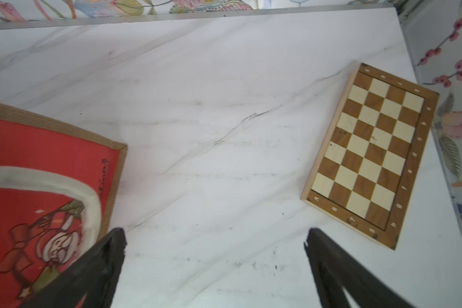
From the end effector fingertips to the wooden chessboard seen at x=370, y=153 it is 299 millimeters.
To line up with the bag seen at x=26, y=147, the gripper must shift left.
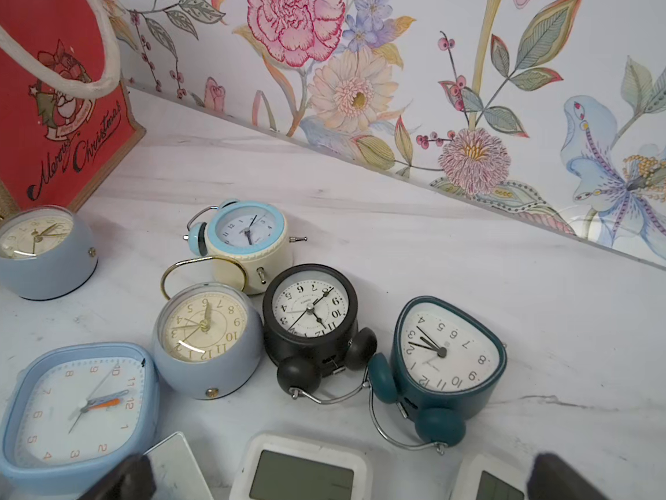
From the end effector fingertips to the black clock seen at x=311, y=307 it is 240 millimeters.
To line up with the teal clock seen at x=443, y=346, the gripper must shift right.
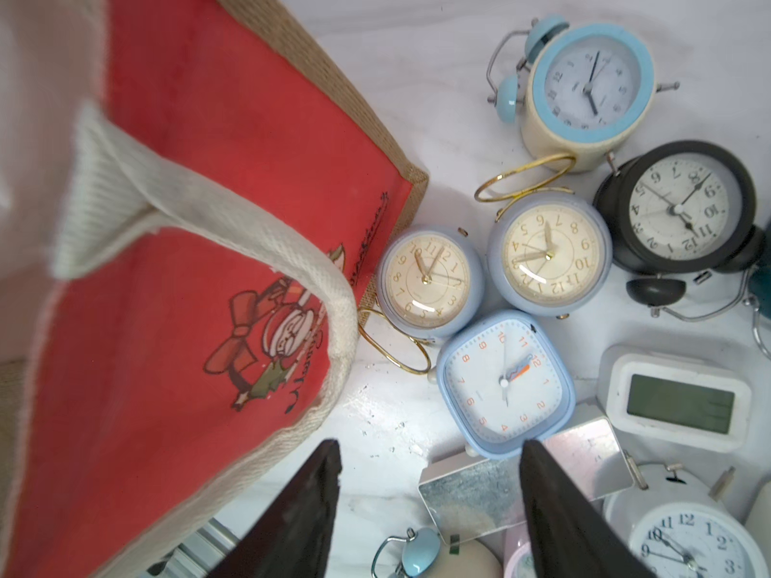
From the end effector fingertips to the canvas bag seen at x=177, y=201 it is 100 millimeters.
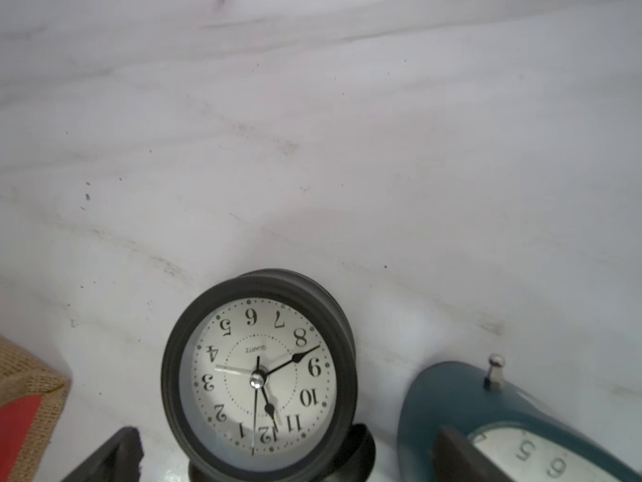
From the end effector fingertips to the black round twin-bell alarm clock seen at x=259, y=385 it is 36 millimeters.
